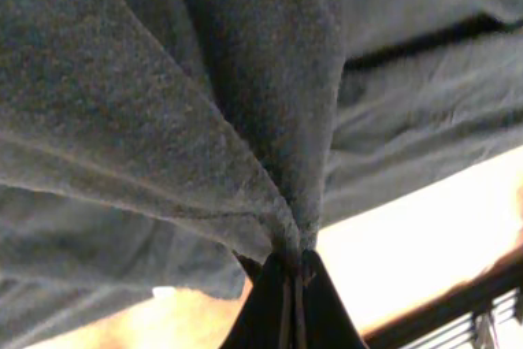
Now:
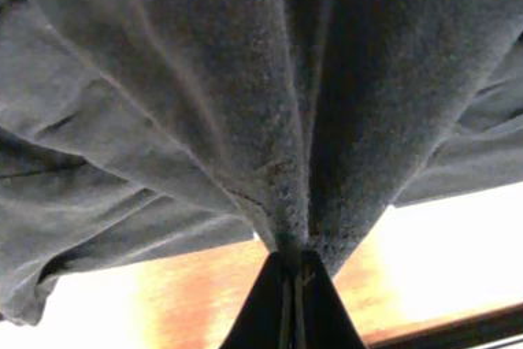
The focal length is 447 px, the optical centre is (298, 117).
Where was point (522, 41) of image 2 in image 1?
[392, 60]
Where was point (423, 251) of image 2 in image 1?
[337, 270]
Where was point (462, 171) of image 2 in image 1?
[359, 191]
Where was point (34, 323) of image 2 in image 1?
out of view
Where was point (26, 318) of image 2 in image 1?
out of view
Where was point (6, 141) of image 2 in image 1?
out of view
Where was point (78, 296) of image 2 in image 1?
out of view
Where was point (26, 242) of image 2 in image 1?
out of view
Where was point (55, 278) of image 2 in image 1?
out of view
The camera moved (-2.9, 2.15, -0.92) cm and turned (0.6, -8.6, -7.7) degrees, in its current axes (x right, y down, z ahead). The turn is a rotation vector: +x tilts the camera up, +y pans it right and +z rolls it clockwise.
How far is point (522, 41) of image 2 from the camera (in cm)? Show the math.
Same point in image 1: (392, 60)
Lens distortion: small
Corrected for the turn = (392, 60) rotated by (-0.6, 8.6, 7.7) degrees = (471, 81)
Shift in x = 471 - 522 = -51 px
Pixels from centre = 471 - 298 = 173 px
Depth = (focal length · move right - pixels from centre · move ahead) / shift = (447 · (-2.9) - 173 · (-0.92)) / (-51) = (-1296.3 - (-159.16)) / (-51) = -1137.14 / (-51) = 22.3 cm
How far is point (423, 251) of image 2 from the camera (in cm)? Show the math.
Same point in image 1: (337, 270)
Lens distortion: small
Corrected for the turn = (337, 270) rotated by (-0.6, 8.6, 7.7) degrees = (384, 287)
Shift in x = 384 - 423 = -39 px
Pixels from centre = 384 - 298 = 86 px
Depth = (focal length · move right - pixels from centre · move ahead) / shift = (447 · (-2.9) - 86 · (-0.92)) / (-39) = (-1296.3 - (-79.12)) / (-39) = -1217.18 / (-39) = 31.2 cm
